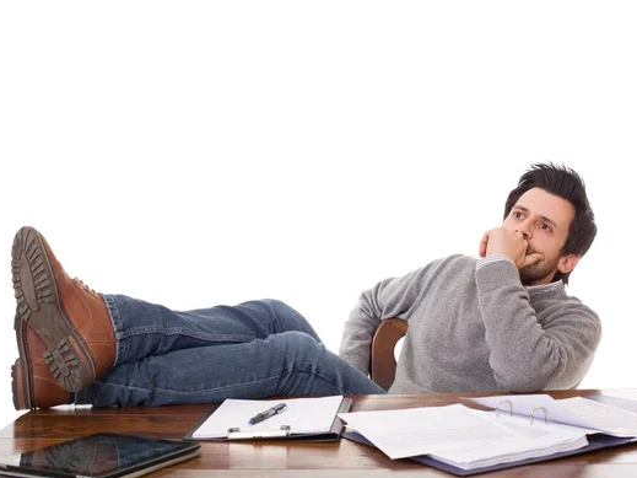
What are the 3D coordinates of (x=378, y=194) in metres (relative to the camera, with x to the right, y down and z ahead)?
(0.27, -0.20, 3.39)

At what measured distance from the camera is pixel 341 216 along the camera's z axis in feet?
11.1

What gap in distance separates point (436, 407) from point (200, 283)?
2023 millimetres

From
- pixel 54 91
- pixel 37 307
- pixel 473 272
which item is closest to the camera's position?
pixel 37 307

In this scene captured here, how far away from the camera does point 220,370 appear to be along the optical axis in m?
1.64

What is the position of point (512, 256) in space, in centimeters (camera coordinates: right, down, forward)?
(52, 5, 203)

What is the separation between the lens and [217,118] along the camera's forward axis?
11.2 ft

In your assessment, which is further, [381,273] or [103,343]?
[381,273]

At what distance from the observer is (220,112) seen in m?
3.42

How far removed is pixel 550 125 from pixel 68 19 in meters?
2.16

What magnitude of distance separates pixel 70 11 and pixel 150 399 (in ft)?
7.51

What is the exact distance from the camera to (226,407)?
5.05ft

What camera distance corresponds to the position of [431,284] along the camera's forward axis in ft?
7.25

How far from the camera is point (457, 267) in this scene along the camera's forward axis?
2199 millimetres

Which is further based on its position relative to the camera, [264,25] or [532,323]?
[264,25]

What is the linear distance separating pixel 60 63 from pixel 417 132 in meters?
1.60

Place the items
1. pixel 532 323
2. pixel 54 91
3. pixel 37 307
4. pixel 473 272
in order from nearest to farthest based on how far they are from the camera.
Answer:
1. pixel 37 307
2. pixel 532 323
3. pixel 473 272
4. pixel 54 91

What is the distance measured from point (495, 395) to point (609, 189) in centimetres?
188

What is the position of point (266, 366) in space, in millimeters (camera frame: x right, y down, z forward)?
(-113, 280, 1668)

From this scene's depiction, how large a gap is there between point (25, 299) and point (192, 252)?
185cm

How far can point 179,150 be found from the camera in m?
3.38

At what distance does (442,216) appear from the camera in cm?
336
